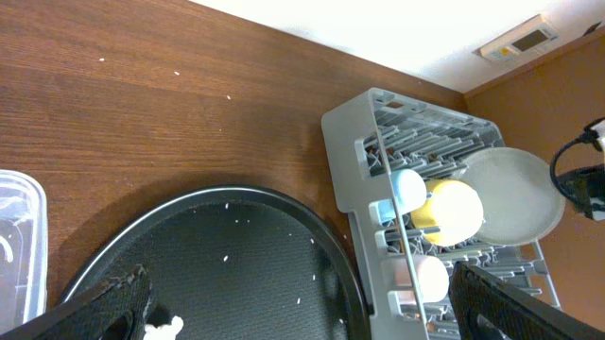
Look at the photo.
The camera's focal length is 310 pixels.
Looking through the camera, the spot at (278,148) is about 448 mm away.
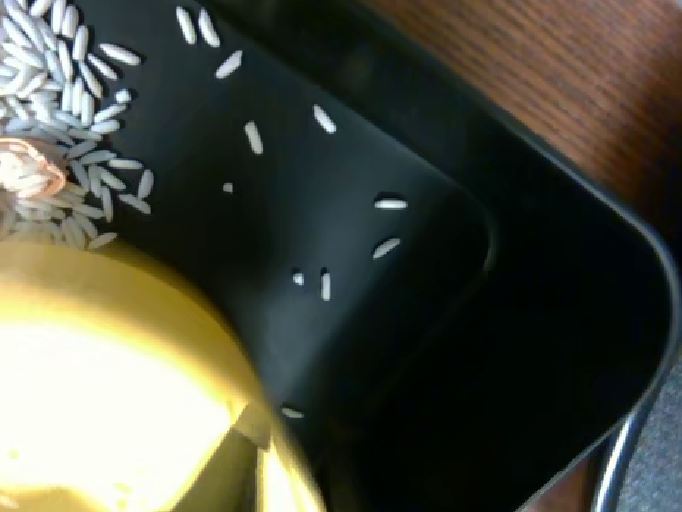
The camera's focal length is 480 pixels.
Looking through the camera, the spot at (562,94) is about 102 mm away.
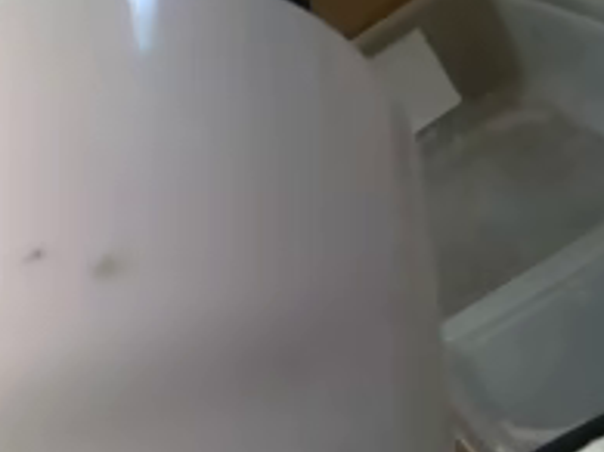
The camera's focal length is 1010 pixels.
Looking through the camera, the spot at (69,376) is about 74 mm away.
